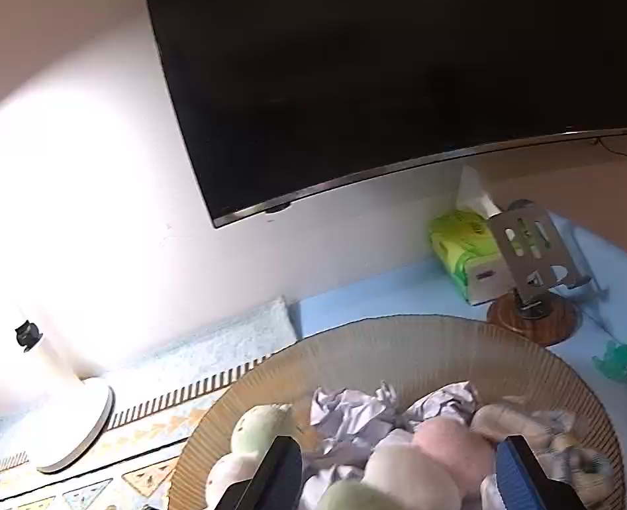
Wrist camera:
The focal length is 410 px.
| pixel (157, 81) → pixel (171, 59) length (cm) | 11 |
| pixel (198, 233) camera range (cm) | 47 |
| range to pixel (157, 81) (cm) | 40 |
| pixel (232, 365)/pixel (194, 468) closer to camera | pixel (194, 468) |
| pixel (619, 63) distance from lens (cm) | 33 |
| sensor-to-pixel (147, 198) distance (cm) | 45 |
